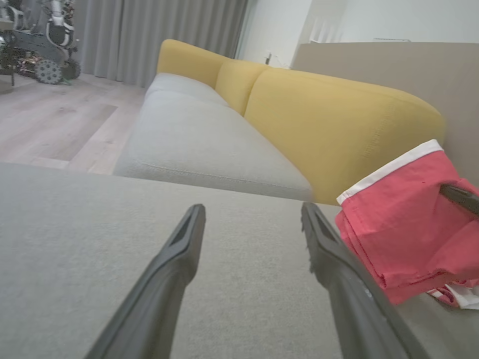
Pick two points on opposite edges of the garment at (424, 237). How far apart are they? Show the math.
Actual span: about 14.7 cm
Opposite edges: (381, 167), (452, 281)
Span in pixels = sqrt((452 - 381)^2 + (281 - 167)^2) = 134 px
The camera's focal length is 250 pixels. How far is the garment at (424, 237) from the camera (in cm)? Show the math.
Depth = focal length * actual span / span in pixels = 250 * 14.7 / 134 = 27.4 cm
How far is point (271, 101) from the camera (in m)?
1.275
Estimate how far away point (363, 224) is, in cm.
29.4
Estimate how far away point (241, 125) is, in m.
1.152
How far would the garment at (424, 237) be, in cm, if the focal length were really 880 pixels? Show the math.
Depth = focal length * actual span / span in pixels = 880 * 14.7 / 134 = 96.5 cm
